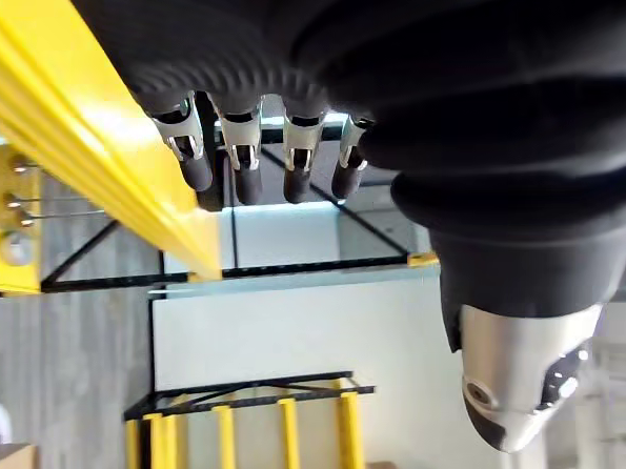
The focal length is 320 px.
Give me the depth of the surface at (285, 354). Use inches.

84.4 inches.

Give the depth of the surface at (420, 213) relative to the camera. Use inches.

3.6 inches.

Depth to the surface at (229, 137), please. Use inches.

5.3 inches.

